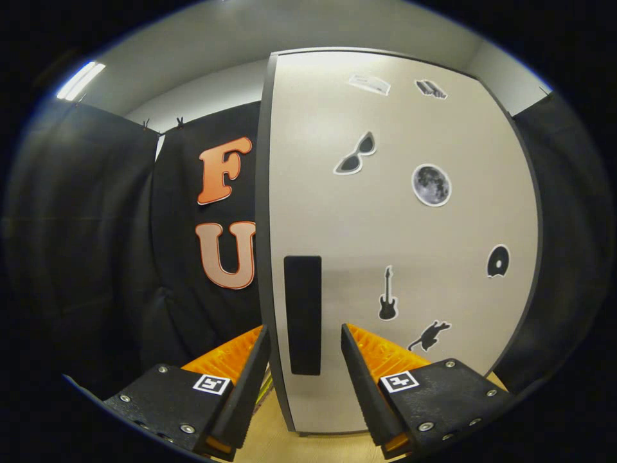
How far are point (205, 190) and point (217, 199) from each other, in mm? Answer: 70 mm.
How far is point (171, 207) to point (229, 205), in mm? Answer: 276 mm.
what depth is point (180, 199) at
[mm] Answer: 744 mm.
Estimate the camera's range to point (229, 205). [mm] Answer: 740 mm.
